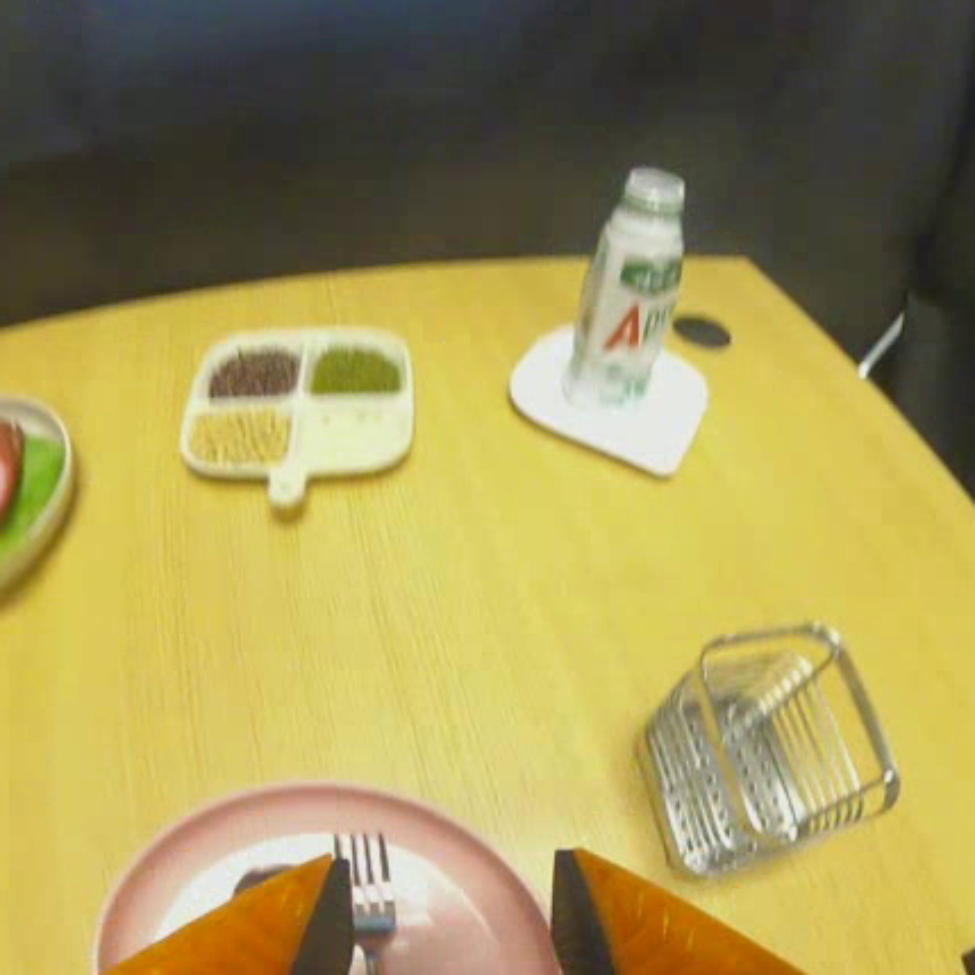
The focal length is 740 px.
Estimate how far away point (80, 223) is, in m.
0.51
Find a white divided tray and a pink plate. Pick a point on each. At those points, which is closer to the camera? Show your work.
White divided tray: pixel (328, 432), depth ≈ 49.9 cm
Pink plate: pixel (471, 960), depth ≈ 27.3 cm
Depths: 27.3 < 49.9
Answer: pink plate
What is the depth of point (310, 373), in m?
0.54
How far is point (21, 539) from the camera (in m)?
0.38
